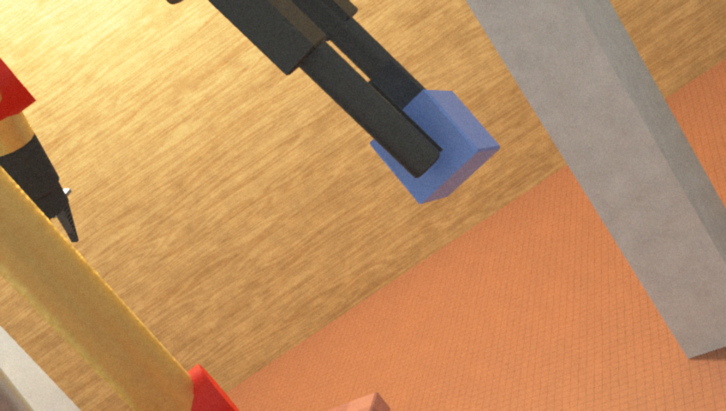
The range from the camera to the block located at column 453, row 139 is 0.39 m.
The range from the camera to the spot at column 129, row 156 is 3.25 m.
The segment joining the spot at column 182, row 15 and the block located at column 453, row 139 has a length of 2.87 m.
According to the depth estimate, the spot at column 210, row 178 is 3.30 m from the camera.
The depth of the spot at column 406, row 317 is 3.21 m.
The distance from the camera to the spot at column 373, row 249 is 3.46 m.
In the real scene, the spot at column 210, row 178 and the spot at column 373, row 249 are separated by 0.68 m, point to point.
